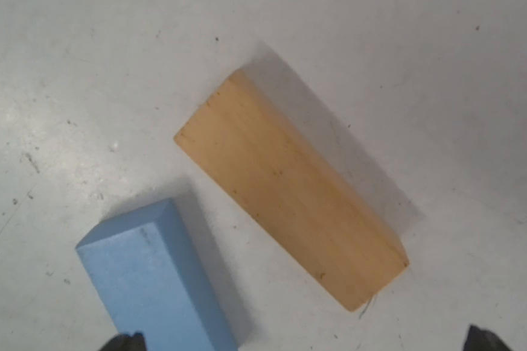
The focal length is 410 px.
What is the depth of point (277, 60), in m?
0.122
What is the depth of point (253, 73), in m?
0.123
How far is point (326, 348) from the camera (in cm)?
14.7
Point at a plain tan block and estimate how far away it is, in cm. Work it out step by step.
Location: (288, 189)
Edge pixels: (205, 103), (386, 284)
Size in the image = sqrt((386 - 205)^2 + (284 - 103)^2) = 256 px
Physical size ≈ 7.3 cm
Depth = focal length * physical size / size in the image = 410 * 7.3 / 256 = 11.7 cm
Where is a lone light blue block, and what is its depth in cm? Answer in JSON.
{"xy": [163, 303], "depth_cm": 12.6}
